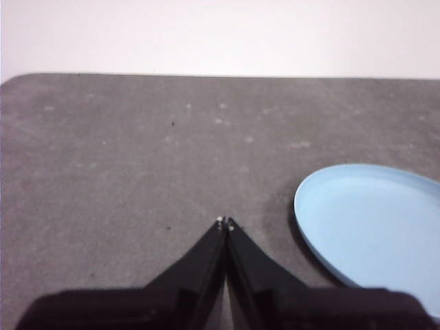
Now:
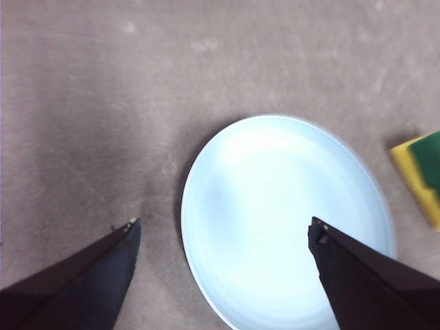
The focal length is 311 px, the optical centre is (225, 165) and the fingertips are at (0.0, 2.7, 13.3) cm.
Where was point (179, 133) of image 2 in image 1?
[287, 184]
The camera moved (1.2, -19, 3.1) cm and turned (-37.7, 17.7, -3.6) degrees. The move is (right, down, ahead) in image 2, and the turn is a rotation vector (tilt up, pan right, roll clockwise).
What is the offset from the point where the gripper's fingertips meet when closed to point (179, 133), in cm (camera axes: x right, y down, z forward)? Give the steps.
In image 1: (287, 184)
Lens distortion: small
Without the rotation = (287, 184) rotated by (37.7, -17.7, 3.6) degrees = (195, -45)
Shift in y = -45 − 133 = -178 px
Pixels from centre = -45 − 165 = -210 px
Depth = (focal length × move down − pixels from centre × move ahead) / shift = (311 × (-19) − (-210) × 3.1) / (-178) = (-5909 − (-651)) / (-178) = -5258 / (-178) = 29.5 cm
Right of the camera = (x − centre x) × depth / focal length = (179 − 225) × 29.5 / 311 = -4.4 cm
Down from the camera = (y − centre y) × depth / focal length = (133 − 165) × 29.5 / 311 = -3.0 cm
Offset = (right, down, depth) − fingertips = (-4.4, -3.0, 29.5) − (0.0, 2.7, 13.3) = (-4.4, -5.7, 16.2) cm
Between the fingers? no
